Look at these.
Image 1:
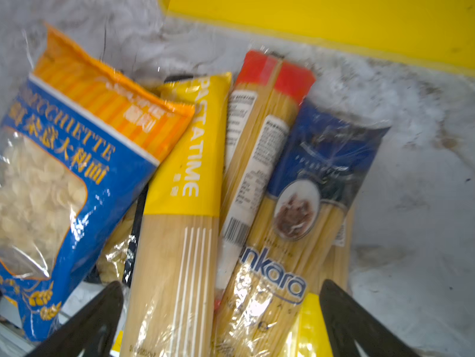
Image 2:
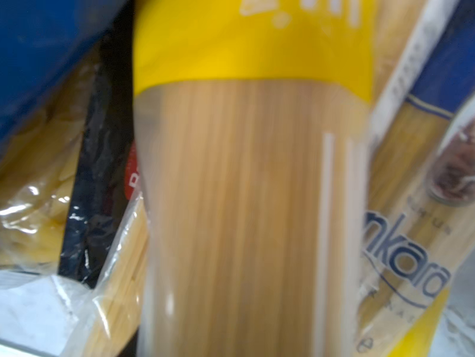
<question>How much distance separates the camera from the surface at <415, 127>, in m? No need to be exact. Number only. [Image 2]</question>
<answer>0.10</answer>
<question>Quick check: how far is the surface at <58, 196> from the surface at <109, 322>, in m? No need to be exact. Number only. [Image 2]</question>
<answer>0.06</answer>
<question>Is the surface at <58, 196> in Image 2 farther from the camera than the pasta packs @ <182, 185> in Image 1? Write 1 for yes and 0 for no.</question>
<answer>0</answer>
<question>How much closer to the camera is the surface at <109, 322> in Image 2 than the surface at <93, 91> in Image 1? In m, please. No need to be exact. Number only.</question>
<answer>0.09</answer>
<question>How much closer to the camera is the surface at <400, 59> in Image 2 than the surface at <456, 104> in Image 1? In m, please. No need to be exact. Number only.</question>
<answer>0.16</answer>
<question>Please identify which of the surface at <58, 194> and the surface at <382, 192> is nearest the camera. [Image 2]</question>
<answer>surface at <58, 194></answer>
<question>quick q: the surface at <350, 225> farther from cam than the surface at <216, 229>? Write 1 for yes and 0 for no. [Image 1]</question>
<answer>1</answer>
